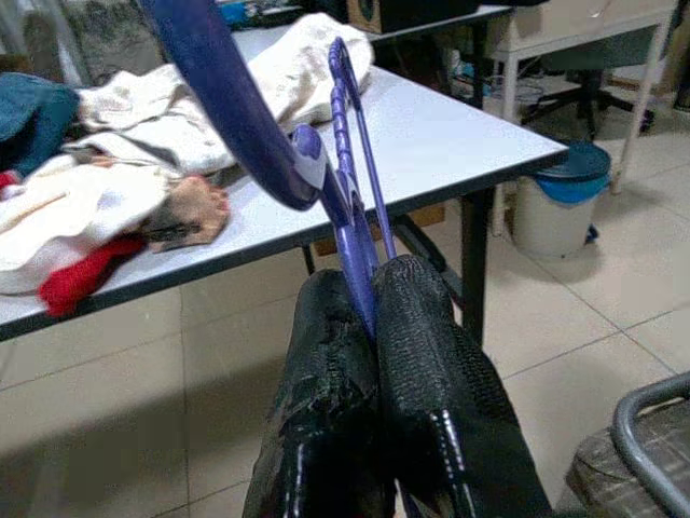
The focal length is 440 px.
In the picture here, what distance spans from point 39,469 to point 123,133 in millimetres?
876

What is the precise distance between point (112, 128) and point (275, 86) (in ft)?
0.592

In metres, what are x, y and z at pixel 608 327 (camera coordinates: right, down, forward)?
(0.768, 0.215, 1.272)

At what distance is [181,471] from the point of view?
3.013 feet

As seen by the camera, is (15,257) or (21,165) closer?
(15,257)

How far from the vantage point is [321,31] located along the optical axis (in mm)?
594

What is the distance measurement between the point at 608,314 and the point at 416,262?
1461 millimetres

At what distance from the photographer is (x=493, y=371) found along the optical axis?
64mm

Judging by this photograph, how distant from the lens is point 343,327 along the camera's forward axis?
0.070m

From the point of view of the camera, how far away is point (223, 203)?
40.1 centimetres

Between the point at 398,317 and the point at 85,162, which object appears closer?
the point at 398,317

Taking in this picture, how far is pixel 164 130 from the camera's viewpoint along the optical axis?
0.413m

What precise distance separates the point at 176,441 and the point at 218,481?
13.8 cm

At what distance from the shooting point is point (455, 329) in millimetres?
67

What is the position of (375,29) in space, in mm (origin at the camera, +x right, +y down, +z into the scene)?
(68, -513, 997)

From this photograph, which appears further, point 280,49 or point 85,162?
point 280,49

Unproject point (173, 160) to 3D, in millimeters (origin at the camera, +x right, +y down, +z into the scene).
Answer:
(-157, -85, 396)

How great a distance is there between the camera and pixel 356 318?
0.074 metres

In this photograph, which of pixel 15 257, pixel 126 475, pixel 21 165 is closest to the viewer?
pixel 15 257

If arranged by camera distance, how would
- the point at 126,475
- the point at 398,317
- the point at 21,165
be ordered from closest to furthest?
the point at 398,317
the point at 21,165
the point at 126,475

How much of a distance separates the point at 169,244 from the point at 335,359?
0.344 m

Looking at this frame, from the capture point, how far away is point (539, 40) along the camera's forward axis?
4.167 feet

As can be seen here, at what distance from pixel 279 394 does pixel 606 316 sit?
1478 millimetres
